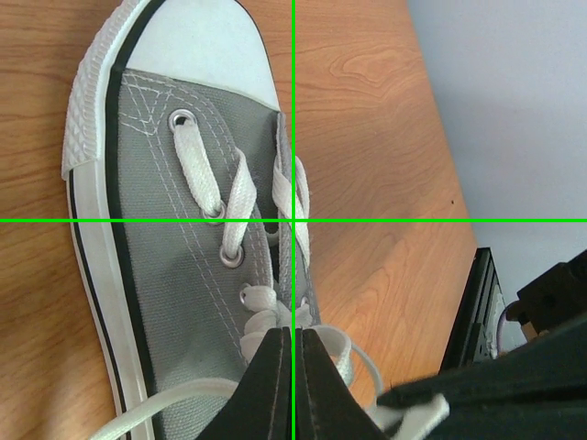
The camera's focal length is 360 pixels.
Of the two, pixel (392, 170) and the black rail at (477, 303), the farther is the black rail at (477, 303).
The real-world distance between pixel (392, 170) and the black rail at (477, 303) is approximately 12 in.
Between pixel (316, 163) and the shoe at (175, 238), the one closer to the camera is the shoe at (175, 238).
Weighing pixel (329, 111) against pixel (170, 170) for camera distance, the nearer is pixel (170, 170).
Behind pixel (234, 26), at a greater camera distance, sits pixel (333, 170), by 5 in.
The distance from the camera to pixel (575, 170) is 22 in.
